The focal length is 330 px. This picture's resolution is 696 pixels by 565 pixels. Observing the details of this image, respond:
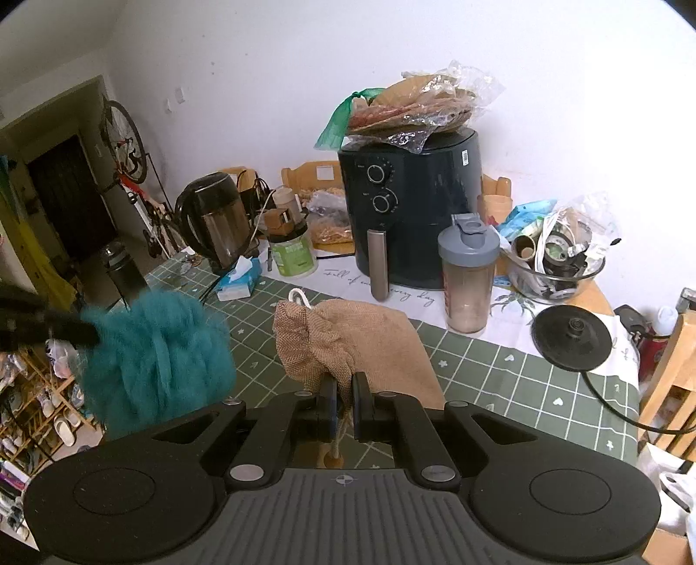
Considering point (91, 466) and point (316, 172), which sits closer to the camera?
point (91, 466)

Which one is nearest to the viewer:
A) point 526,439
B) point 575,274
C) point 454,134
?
point 526,439

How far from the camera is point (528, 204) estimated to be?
1.497 ft

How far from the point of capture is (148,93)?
1428mm

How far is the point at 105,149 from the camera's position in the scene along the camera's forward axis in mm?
2480

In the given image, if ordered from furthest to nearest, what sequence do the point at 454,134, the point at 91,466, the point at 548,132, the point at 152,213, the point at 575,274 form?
the point at 152,213 → the point at 548,132 → the point at 454,134 → the point at 575,274 → the point at 91,466

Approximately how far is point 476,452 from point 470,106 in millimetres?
509

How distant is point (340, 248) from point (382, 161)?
1.118 ft

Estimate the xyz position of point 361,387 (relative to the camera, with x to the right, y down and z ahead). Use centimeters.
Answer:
(0.6, 3.2, 11.8)

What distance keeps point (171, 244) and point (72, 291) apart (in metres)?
1.226

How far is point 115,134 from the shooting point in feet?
6.186

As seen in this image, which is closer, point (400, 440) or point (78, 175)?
point (400, 440)

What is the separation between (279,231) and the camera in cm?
66.7

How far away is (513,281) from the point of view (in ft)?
1.750

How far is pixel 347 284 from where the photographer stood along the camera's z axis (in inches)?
26.38

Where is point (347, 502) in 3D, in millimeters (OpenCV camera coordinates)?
(1, 38, 53)

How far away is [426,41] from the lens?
0.581 m

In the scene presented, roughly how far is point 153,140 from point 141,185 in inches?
12.52

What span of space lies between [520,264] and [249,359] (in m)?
0.478

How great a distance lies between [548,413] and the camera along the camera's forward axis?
350mm

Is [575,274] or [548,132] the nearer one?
[575,274]

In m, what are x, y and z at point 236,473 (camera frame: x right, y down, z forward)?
(-0.022, 0.036, 0.059)

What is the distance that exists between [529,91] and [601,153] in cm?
20.7
